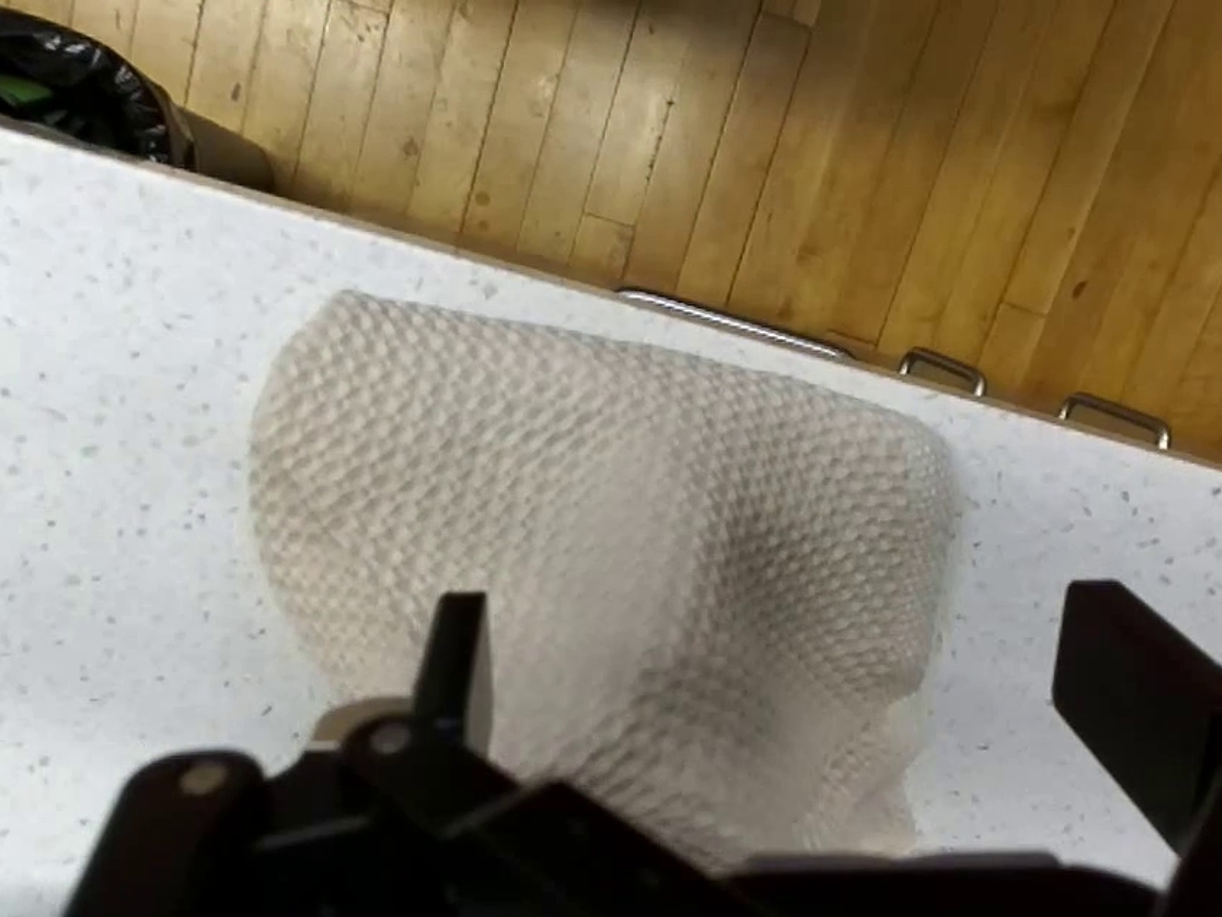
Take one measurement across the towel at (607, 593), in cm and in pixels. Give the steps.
Actual span ≈ 19.2 cm
Edges: (255, 528), (930, 653)
Apparent span = √((930 - 255)² + (653 - 528)²) = 686 px
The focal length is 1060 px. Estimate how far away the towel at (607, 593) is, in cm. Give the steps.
Depth = focal length · actual span / apparent span = 1060 · 19.2 / 686 = 29.7 cm
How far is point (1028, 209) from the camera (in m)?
1.016
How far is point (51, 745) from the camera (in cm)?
30.6
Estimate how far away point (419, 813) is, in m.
0.103
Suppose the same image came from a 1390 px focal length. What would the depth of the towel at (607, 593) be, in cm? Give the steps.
Depth = focal length · actual span / apparent span = 1390 · 19.2 / 686 = 38.9 cm
